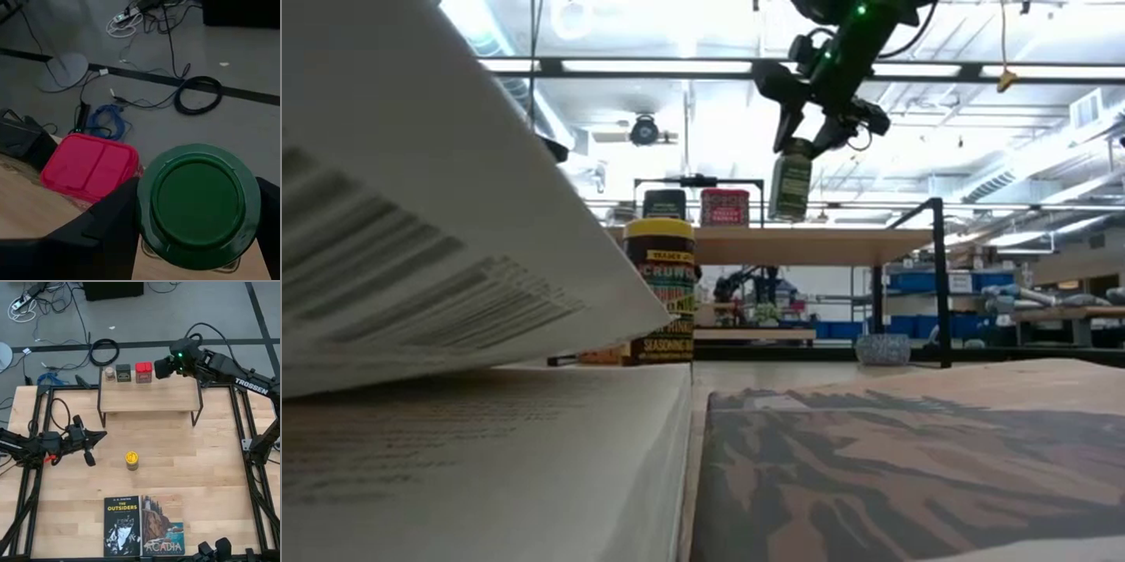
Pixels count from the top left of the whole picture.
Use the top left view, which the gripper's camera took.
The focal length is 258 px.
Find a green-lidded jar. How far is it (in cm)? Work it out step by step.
Location: (197, 201)
Opposite edges: (199, 144), (199, 269)
Span in the image = 269 - 144 = 125 px
True span ≈ 4.1 cm
Distance = focal length · true span / span in the image = 258 · 4.1 / 125 = 8.5 cm
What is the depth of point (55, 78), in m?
1.839
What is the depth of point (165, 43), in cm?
188.9
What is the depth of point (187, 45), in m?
1.837
